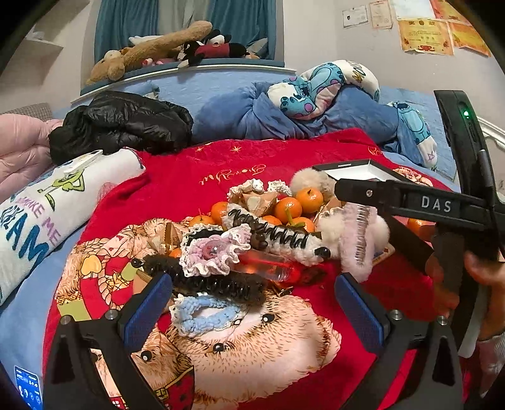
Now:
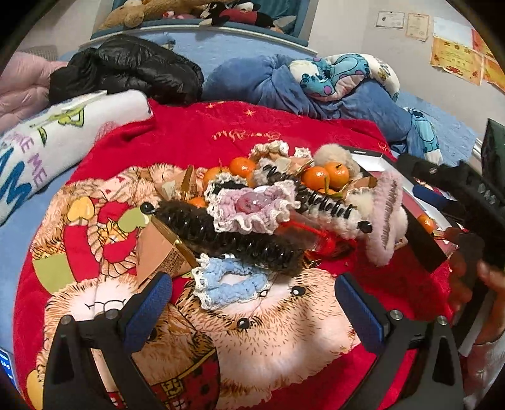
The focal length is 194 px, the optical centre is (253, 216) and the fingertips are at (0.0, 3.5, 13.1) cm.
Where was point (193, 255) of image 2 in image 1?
[175, 295]
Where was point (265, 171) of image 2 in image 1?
[231, 216]
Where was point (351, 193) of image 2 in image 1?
[323, 217]
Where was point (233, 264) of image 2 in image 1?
[208, 300]
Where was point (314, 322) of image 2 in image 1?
[282, 345]
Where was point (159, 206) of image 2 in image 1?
[144, 260]
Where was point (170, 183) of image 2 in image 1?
[157, 238]
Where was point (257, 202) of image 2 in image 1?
[218, 248]
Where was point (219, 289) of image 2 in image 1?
[190, 320]
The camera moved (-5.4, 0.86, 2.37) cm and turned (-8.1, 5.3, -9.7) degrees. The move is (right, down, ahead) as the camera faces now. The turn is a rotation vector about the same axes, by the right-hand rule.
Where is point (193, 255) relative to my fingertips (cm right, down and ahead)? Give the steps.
Match in image 1: (175, 295)
Lens distortion: too large to triangulate
Estimated depth ≈ 13.8 cm
Right of the camera ≈ -4.4 cm
Down from the camera ≈ 2.9 cm
Offset = (right, down, depth) - fingertips = (-4.4, 2.9, 13.8) - (0.0, 3.5, 13.1) = (-4.4, -0.6, 0.7) cm
Between the fingers? maybe
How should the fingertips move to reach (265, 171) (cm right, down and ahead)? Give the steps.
Match in image 1: (231, 216)
Lens distortion: small
With the camera's turn undone = (231, 216) rotated by (8.1, -5.3, 9.7) degrees = (215, 183)
Shift in x = 215 - 265 = -50 px
Pixels from centre = 215 - 253 = -38 px
Depth = (focal length · move right - pixels from centre · move ahead) / shift = (194 · (-5.4) - (-38) · 2.37) / (-50) = (-1047.6 - (-90.06)) / (-50) = -957.54 / (-50) = 19.2 cm
Right of the camera ≈ 1.3 cm
Down from the camera ≈ -4.6 cm
Offset = (right, down, depth) - fingertips = (1.3, -4.6, 19.2) - (0.0, 3.5, 13.1) = (1.3, -8.1, 6.1) cm
Between the fingers? no
